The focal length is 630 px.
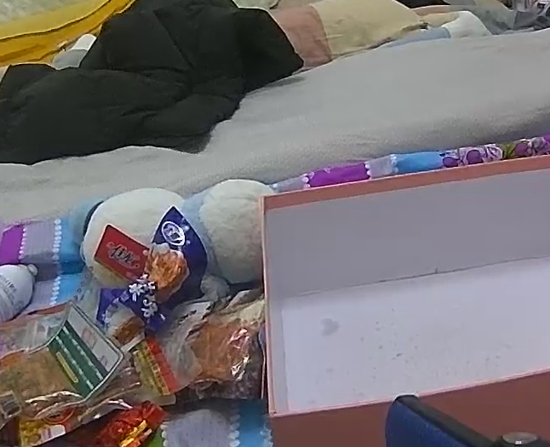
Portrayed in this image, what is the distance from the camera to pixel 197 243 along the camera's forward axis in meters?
0.609

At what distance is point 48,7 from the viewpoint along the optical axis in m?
1.952

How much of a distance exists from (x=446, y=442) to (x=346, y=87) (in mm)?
1009

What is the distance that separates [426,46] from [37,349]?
941 millimetres

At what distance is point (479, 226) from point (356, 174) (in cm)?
20.2

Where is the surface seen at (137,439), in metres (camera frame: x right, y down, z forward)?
(-0.108, 0.174, 0.479)

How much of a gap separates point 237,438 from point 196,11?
868 mm

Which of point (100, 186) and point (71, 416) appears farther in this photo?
point (100, 186)

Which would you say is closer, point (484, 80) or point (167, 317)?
point (167, 317)

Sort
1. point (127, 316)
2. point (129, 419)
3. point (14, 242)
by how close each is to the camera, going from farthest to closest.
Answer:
point (14, 242), point (127, 316), point (129, 419)

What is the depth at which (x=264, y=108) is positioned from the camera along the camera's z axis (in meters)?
1.084

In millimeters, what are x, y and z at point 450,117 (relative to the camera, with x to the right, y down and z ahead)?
(257, -153, 889)

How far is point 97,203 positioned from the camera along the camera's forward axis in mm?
742

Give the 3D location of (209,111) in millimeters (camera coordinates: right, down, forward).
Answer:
(-104, -184, 1021)

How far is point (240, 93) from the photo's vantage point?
3.718 feet

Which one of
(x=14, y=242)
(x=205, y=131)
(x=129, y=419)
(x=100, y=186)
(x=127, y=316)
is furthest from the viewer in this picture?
(x=205, y=131)

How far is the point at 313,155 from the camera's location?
2.777 feet

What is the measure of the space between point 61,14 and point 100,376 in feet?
5.529

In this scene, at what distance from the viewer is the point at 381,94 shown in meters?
1.008

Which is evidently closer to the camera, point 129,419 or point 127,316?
point 129,419

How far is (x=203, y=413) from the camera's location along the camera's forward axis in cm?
51.6

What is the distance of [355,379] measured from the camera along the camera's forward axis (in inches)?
21.07

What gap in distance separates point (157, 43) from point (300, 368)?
0.761 m
